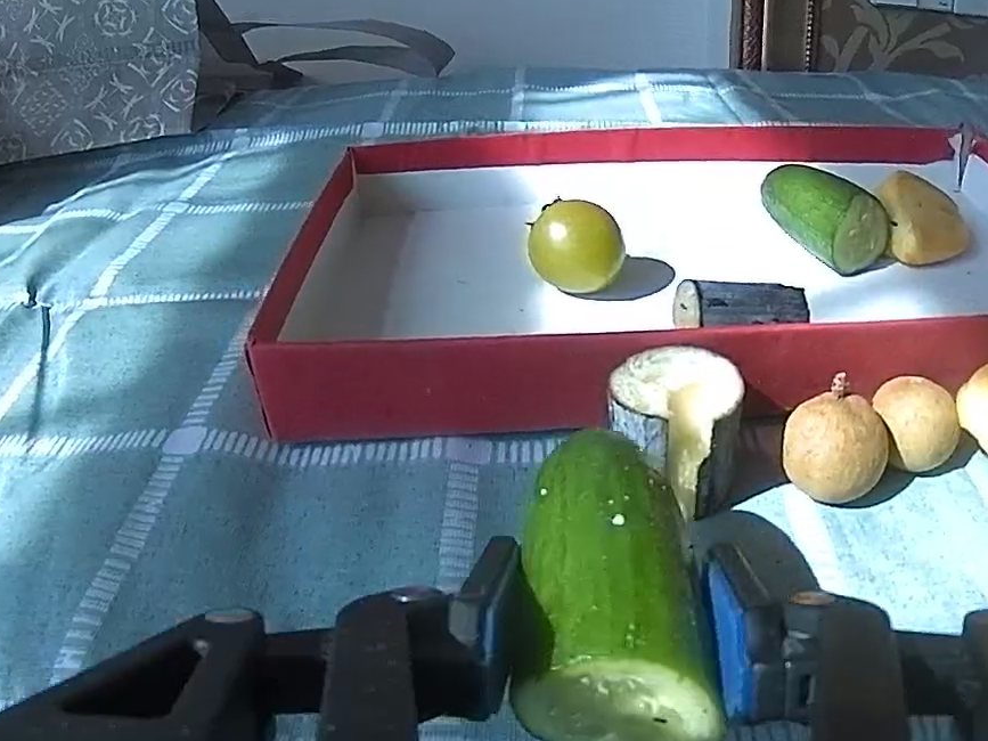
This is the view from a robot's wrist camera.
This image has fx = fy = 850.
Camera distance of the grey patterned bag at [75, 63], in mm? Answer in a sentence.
The camera is separated from the grey patterned bag at [75, 63] by 475 mm.

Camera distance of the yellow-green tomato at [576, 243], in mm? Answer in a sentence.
The camera is separated from the yellow-green tomato at [576, 243] by 300 mm.

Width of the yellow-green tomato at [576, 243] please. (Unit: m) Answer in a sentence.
The yellow-green tomato at [576, 243] is roughly 0.03 m across.

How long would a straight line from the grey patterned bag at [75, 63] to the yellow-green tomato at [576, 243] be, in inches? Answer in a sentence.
Measured in 3D, the distance from the grey patterned bag at [75, 63] to the yellow-green tomato at [576, 243] is 17 in.

